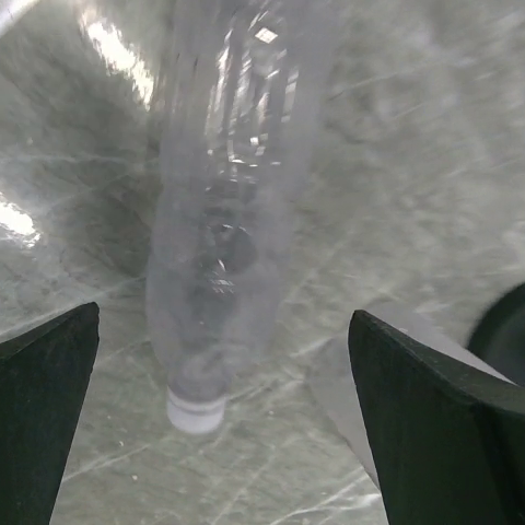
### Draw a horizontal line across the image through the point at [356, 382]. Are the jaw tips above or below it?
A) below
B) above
B

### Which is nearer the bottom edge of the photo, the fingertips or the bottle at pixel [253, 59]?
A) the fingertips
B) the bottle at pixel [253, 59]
A

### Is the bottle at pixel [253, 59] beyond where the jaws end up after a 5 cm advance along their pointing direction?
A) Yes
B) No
A

